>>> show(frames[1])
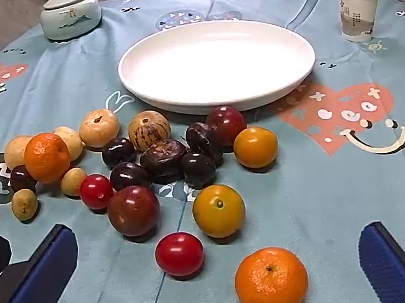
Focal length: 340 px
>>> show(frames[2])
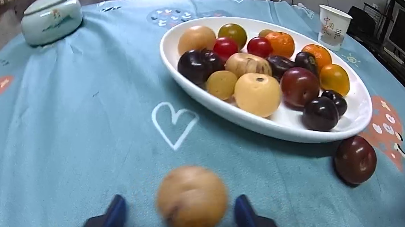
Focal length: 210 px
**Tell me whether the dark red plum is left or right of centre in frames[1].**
Left.

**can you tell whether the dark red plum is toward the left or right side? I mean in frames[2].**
Right.

